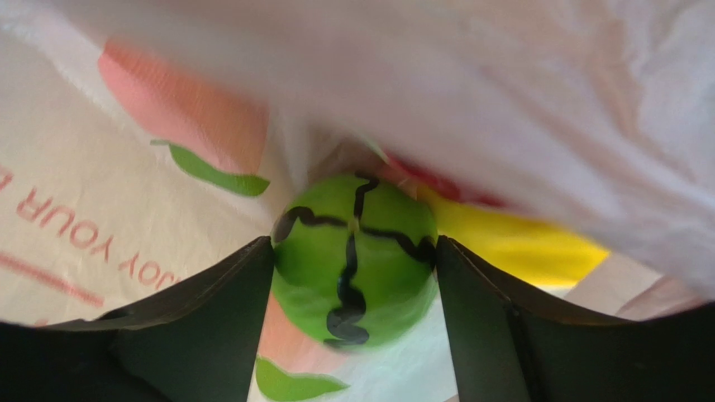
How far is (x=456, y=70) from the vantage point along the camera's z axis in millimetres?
149

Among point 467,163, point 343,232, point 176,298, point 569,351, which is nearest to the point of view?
point 569,351

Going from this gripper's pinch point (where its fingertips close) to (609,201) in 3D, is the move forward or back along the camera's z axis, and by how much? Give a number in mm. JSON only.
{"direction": "forward", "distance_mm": 27}

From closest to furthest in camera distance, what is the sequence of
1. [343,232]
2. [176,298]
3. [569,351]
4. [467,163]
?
[569,351]
[176,298]
[343,232]
[467,163]

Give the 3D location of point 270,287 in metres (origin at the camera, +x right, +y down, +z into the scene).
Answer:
(-0.032, 0.034, 0.138)

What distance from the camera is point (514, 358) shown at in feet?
0.225

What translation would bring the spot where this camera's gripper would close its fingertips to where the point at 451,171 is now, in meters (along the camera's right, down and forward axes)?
(0.044, -0.030, 0.012)

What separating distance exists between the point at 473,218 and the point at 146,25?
14.9 centimetres

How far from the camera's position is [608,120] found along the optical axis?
163 millimetres

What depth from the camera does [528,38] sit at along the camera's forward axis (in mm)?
151

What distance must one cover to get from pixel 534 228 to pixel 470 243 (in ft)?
0.104

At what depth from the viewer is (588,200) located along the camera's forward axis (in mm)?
174

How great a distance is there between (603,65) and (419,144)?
8.9cm

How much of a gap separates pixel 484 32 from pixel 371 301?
0.117m

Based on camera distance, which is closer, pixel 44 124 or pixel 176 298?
pixel 176 298

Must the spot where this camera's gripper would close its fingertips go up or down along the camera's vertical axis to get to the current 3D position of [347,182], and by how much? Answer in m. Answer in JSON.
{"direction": "up", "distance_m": 0.024}

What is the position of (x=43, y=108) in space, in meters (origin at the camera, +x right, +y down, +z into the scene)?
(-0.111, -0.033, 0.128)

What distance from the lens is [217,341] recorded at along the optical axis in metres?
0.087

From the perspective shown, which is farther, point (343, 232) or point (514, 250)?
point (514, 250)

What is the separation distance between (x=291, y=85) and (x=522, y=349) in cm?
12.3

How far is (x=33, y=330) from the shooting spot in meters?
0.042

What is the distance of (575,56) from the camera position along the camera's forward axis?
0.155 metres

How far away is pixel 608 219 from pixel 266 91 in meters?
0.175

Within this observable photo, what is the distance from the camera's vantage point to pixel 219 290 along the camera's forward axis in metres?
0.089

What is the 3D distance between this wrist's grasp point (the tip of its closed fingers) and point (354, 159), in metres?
0.042

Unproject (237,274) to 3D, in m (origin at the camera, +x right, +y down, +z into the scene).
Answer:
(-0.033, 0.021, 0.101)

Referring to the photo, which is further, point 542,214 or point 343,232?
point 542,214
